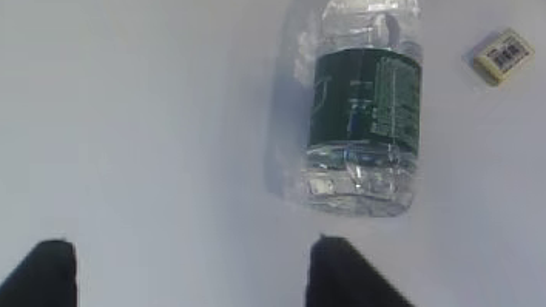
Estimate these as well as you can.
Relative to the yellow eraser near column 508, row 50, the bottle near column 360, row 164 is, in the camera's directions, 107mm to the left, 64mm down and 69mm back.
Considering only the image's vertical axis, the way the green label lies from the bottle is up.
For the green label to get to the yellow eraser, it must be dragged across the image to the right.
